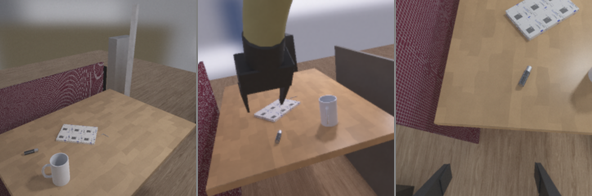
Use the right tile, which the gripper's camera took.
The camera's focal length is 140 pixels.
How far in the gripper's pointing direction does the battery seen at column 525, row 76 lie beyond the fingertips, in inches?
12.8 in ahead.
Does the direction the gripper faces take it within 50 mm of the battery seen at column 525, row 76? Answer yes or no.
no
